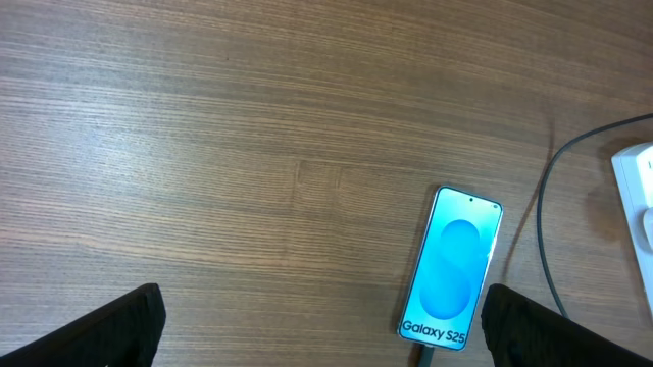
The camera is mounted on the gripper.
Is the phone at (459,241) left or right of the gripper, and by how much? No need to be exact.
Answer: Close to 12cm to the right.
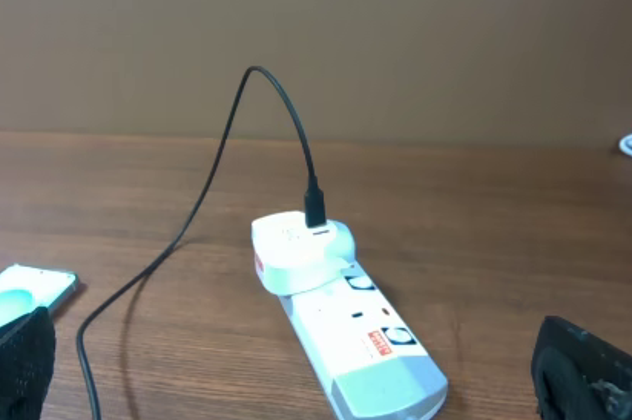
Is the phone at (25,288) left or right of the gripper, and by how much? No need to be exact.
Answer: Close to 21cm to the left.
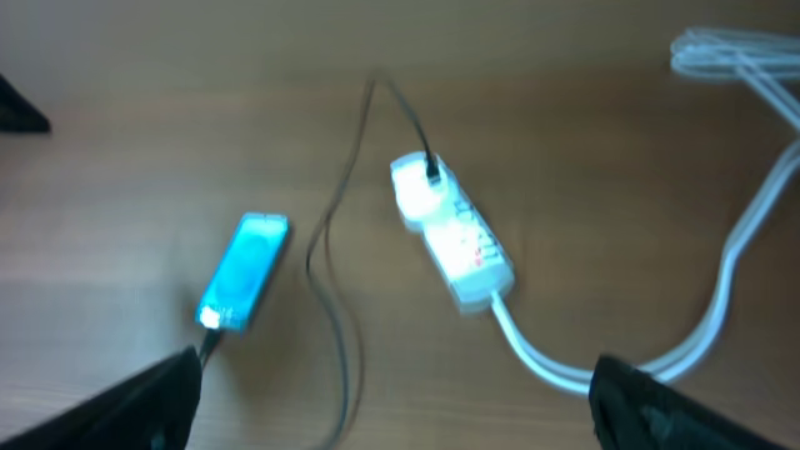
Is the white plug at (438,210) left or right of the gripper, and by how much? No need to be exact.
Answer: Close to 4cm to the right.
